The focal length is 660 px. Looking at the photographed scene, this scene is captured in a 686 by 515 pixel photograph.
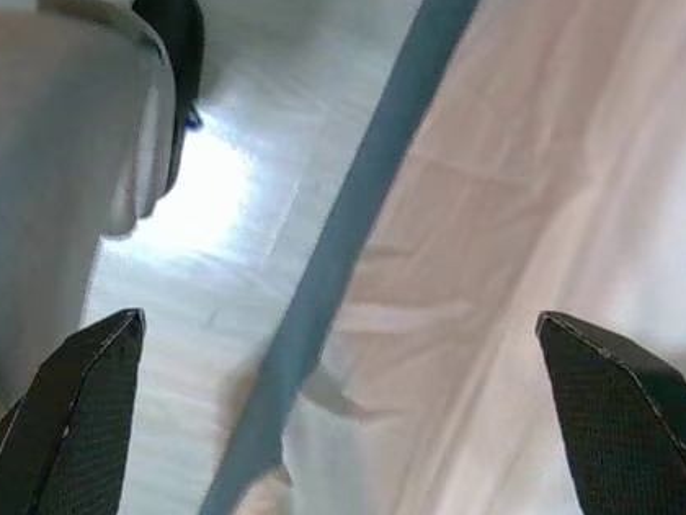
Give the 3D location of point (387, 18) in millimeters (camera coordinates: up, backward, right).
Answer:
(205, -570, 38)

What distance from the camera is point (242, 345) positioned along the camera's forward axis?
2.113 feet

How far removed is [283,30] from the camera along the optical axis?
57.8 cm

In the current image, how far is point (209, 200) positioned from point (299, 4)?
19.5 centimetres

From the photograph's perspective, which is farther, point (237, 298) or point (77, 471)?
point (237, 298)

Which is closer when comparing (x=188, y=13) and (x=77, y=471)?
(x=77, y=471)

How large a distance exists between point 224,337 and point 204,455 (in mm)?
116

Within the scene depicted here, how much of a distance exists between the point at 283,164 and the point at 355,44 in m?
0.124

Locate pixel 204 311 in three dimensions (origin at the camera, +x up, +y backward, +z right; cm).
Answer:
(-5.3, -64.8, -13.7)

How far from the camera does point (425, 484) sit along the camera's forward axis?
315mm

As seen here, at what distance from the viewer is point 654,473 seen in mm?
86

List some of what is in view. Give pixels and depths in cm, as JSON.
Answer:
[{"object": "white sheet", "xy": [614, 157], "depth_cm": 27.6}]

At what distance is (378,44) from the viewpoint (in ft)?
1.896

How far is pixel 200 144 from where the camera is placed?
0.603m

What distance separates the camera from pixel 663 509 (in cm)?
8.3

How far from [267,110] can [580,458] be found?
53.0 centimetres

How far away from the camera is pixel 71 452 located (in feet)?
0.245

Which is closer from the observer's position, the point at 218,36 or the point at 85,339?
the point at 85,339
